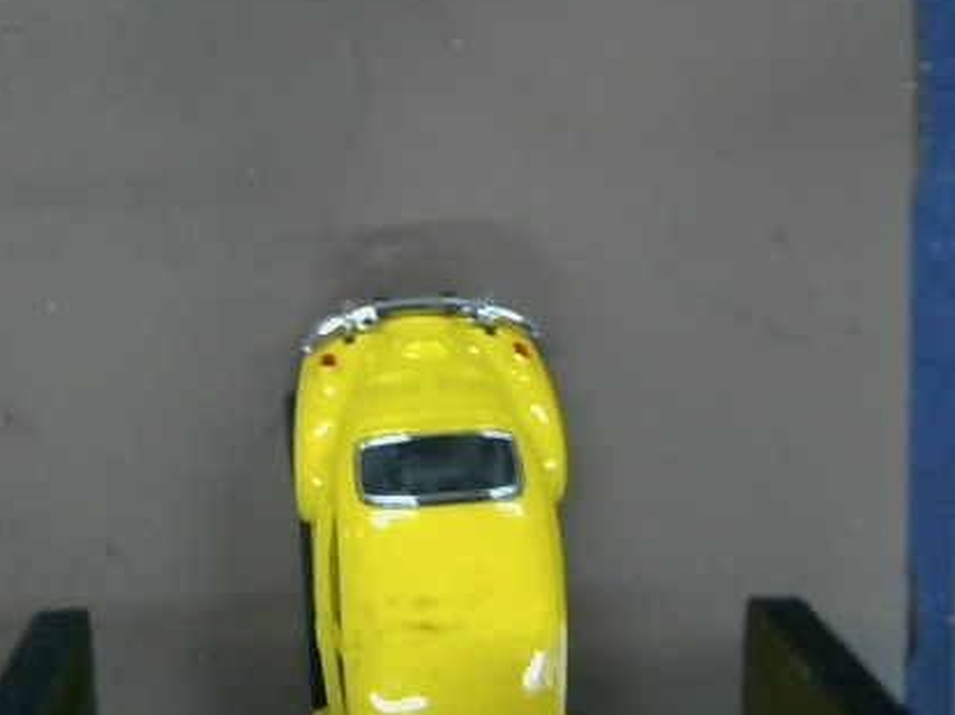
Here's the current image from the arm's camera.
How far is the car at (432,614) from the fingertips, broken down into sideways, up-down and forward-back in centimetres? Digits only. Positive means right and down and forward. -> 0.3, -0.1, 0.3
